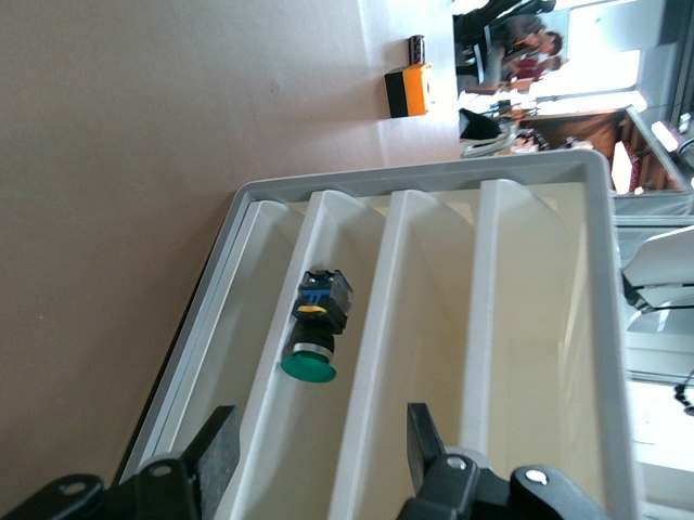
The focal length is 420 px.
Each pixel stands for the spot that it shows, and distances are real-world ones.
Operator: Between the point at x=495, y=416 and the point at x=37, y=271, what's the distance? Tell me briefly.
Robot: That's roughly 11.1 in.
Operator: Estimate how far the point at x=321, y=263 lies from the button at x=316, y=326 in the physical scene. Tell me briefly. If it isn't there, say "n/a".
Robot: Approximately 2.1 in.
